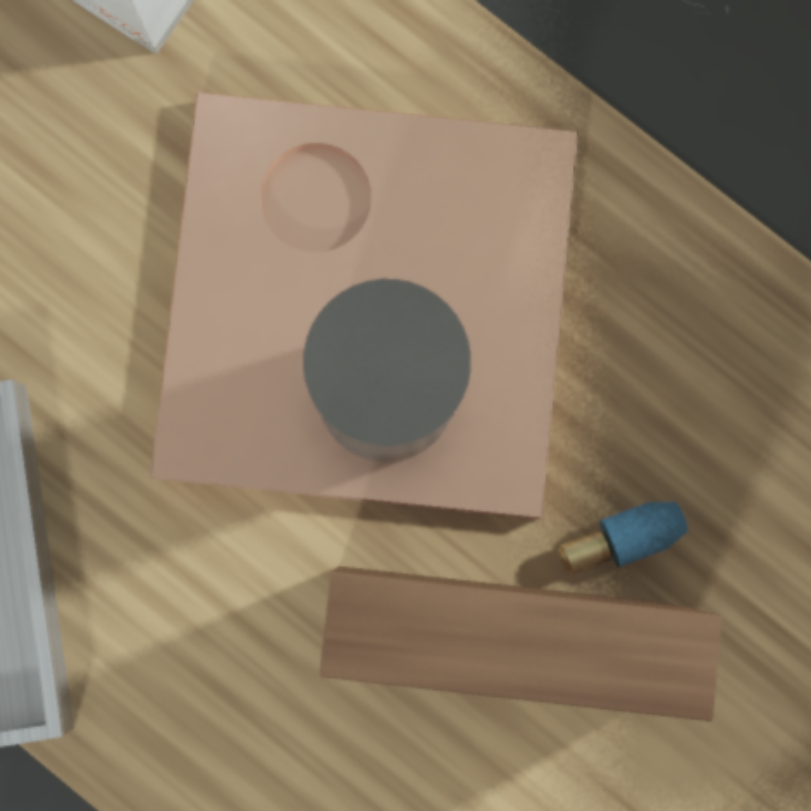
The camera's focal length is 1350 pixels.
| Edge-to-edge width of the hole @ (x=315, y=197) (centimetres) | 3.2 cm |
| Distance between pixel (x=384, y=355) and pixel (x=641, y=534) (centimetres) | 10.3 cm |
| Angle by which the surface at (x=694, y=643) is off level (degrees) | 0 deg |
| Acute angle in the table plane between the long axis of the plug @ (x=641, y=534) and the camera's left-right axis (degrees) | 20 deg |
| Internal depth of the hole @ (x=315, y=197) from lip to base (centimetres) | 0.5 cm |
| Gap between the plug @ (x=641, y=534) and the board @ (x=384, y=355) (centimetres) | 0.9 cm |
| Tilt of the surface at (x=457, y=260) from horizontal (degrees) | 0 deg |
